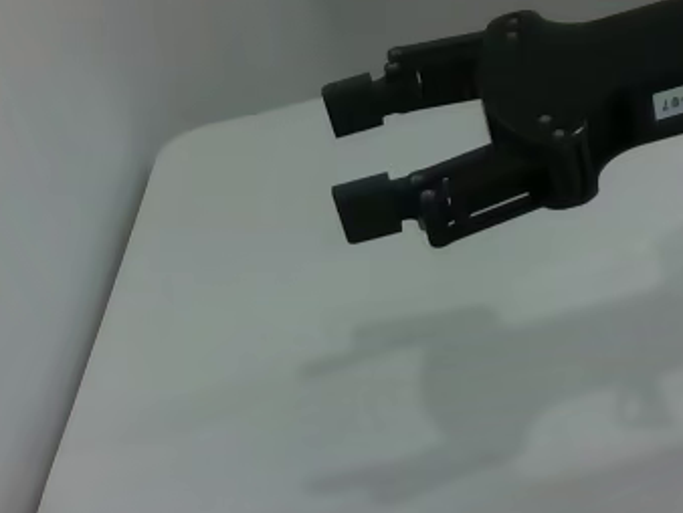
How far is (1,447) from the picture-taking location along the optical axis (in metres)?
0.46

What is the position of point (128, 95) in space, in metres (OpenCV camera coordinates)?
(-0.109, -0.083, 0.633)

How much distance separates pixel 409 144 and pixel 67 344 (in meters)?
0.18

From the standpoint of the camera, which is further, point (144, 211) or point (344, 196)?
point (144, 211)

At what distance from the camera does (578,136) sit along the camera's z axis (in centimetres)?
31.3

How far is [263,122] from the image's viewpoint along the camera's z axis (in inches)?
25.02

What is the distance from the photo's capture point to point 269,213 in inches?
22.26

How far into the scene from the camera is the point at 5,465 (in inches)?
18.22

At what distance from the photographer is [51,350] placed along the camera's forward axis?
1.683 ft

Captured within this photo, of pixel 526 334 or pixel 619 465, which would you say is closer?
pixel 619 465

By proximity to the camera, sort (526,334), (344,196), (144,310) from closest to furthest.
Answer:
1. (344,196)
2. (526,334)
3. (144,310)

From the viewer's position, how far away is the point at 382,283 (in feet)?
1.65

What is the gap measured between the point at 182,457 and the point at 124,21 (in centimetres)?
27.5

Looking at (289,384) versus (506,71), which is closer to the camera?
(506,71)

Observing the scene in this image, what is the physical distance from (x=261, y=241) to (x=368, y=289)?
71mm

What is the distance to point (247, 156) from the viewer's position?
0.61 metres

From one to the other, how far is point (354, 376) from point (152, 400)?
8.4 cm

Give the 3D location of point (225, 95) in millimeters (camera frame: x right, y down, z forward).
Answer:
(-72, -100, 769)

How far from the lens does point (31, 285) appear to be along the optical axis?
1.656 ft

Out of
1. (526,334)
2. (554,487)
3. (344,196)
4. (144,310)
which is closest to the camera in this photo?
(344,196)

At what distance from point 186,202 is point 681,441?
0.28 metres

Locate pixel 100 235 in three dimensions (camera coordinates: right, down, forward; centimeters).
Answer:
(-11.3, -1.0, 57.5)

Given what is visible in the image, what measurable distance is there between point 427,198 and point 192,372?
211 mm
